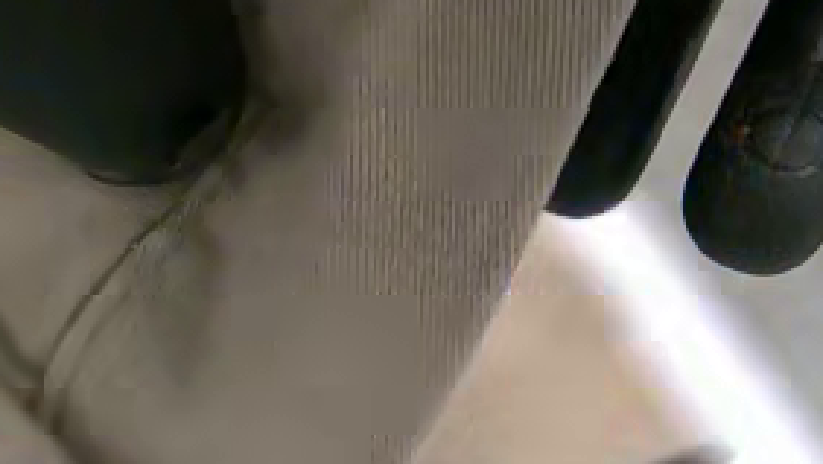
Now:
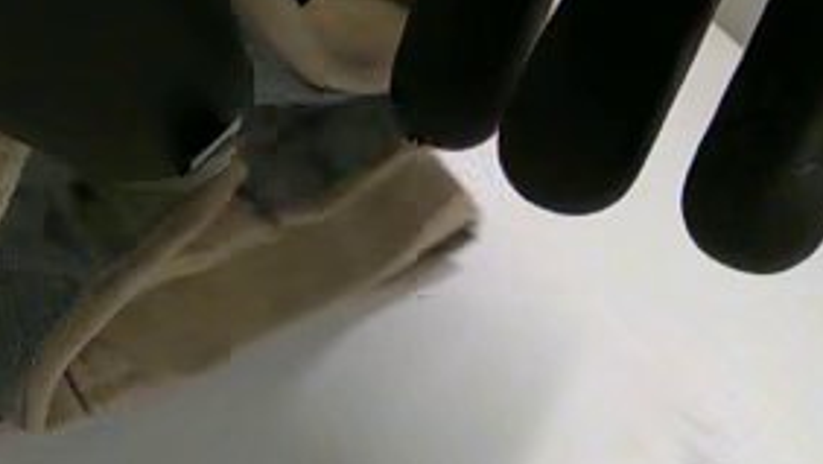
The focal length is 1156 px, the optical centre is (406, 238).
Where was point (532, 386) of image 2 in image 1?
out of view
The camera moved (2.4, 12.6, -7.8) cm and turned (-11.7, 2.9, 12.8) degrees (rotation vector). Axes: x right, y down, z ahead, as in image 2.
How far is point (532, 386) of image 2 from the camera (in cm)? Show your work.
Match in image 1: out of view, so can't triangulate
Estimated depth ≈ 27.1 cm
